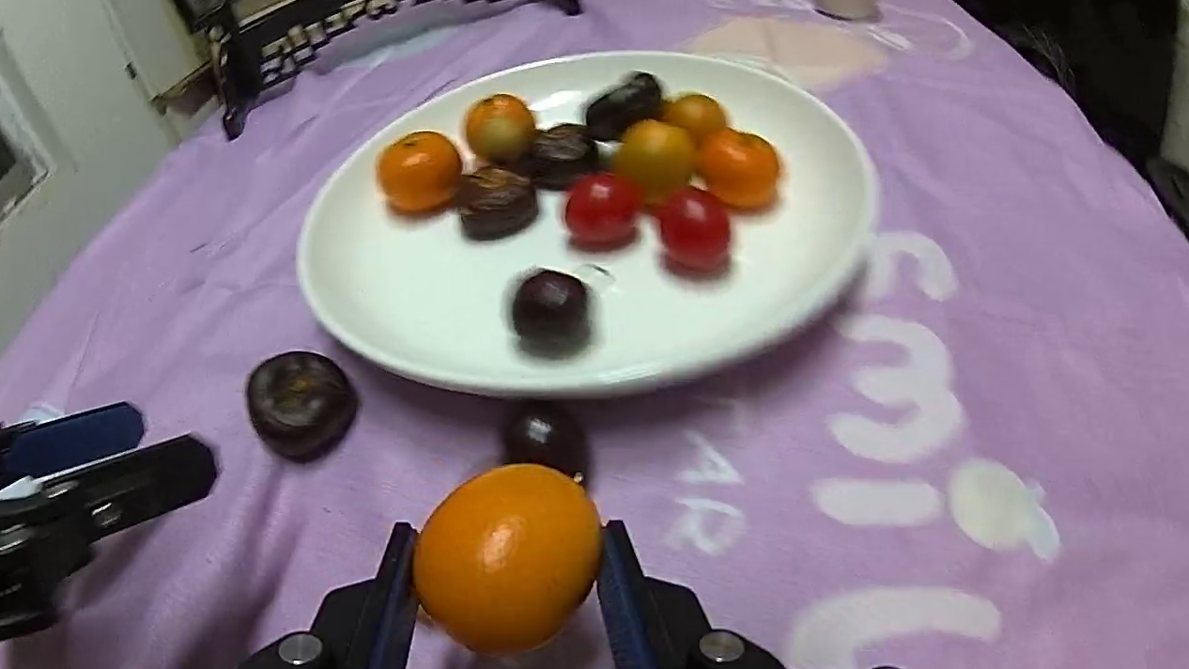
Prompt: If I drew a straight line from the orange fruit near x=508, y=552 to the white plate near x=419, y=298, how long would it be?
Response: About 0.162 meters

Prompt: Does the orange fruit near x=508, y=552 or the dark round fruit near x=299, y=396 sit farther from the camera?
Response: The dark round fruit

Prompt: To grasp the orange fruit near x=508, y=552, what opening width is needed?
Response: About 0.032 meters

